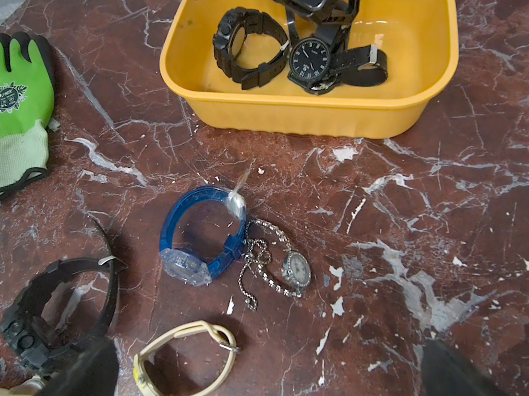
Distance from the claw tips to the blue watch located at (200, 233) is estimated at 191 mm.
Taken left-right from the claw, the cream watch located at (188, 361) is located 61 mm left.
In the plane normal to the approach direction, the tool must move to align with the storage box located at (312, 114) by 35 mm right and 18 mm up.
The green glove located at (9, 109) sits 428 mm from the gripper's fingertips.
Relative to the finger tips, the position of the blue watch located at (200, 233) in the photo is higher.
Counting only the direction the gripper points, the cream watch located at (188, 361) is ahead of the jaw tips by 89 mm.
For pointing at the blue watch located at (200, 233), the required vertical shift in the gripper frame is down.
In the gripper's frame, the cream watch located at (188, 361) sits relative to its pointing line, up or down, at 134 mm down.
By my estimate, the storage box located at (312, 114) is 252 mm from the camera.
